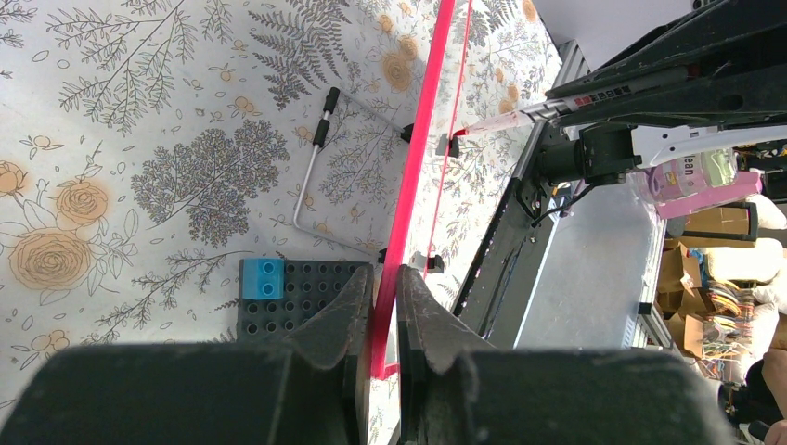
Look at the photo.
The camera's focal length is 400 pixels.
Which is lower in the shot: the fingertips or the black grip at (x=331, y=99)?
The fingertips are lower in the shot.
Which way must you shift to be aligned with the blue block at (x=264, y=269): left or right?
I'd say left.
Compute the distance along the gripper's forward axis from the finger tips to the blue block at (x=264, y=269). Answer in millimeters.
95 millimeters more.
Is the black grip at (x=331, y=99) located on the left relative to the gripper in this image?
yes
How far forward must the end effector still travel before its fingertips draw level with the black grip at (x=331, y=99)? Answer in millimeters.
The black grip at (x=331, y=99): 270 millimeters.
